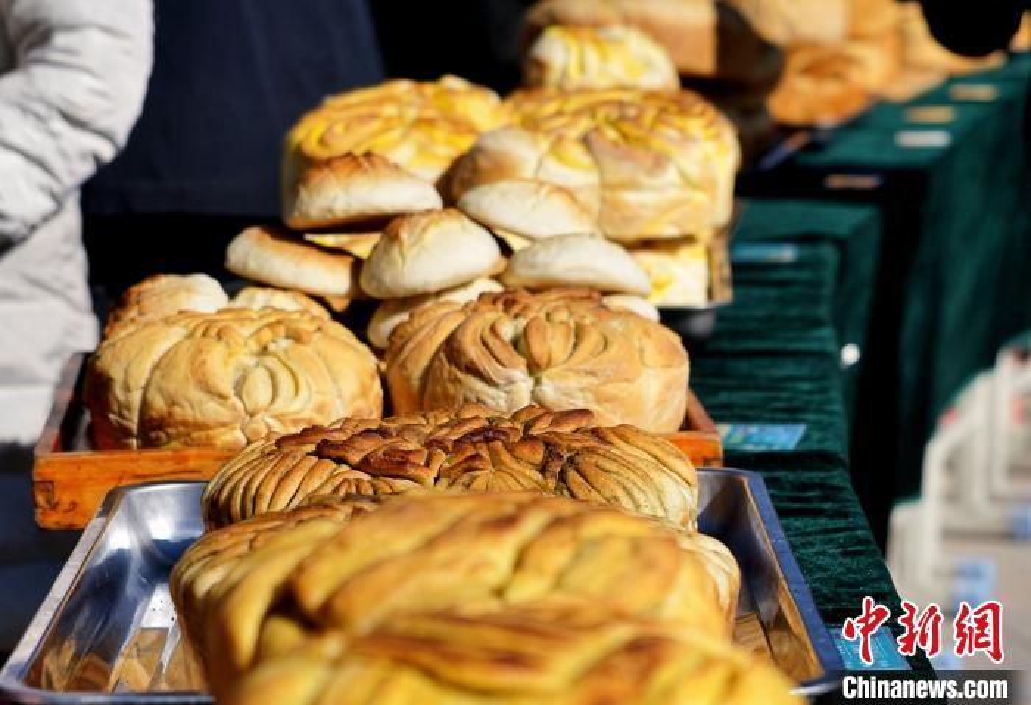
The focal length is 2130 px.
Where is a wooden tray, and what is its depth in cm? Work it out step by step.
Location: (103, 471)
Edges: (33, 471), (716, 436)
Size in the image = sqrt((716 - 33)^2 + (471 - 436)^2) = 684 px
Actual size: about 51.0 cm
Distance from the camera = focal length * actual size / size in the image = 2130 * 51.0 / 684 = 158.8 cm
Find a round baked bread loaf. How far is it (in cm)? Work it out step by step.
Location: (460, 464)
Edges: (212, 477), (685, 459)
Size in the image = sqrt((685 - 212)^2 + (477 - 459)^2) = 473 px
Actual size: about 29.6 cm
Distance from the camera = focal length * actual size / size in the image = 2130 * 29.6 / 473 = 133.3 cm
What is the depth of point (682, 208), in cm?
209.8
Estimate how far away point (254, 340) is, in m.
1.642
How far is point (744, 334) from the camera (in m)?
2.216
